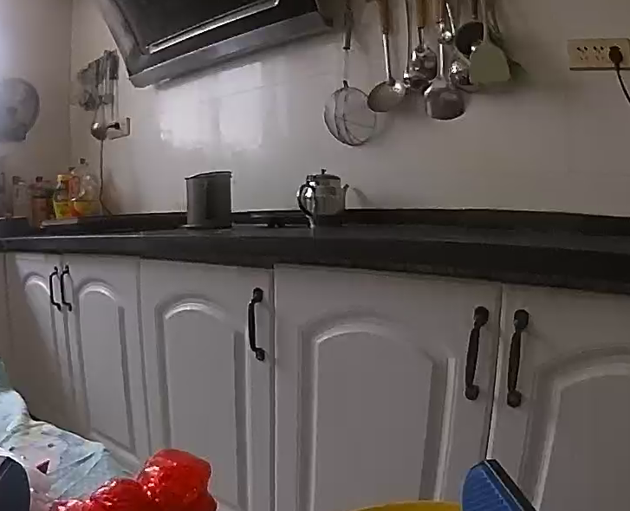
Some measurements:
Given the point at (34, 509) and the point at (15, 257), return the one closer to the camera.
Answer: The point at (34, 509)
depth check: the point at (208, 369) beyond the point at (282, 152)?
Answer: Nope
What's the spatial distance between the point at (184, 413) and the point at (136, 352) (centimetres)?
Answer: Approx. 19.9 cm
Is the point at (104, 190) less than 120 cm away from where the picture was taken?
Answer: Nope
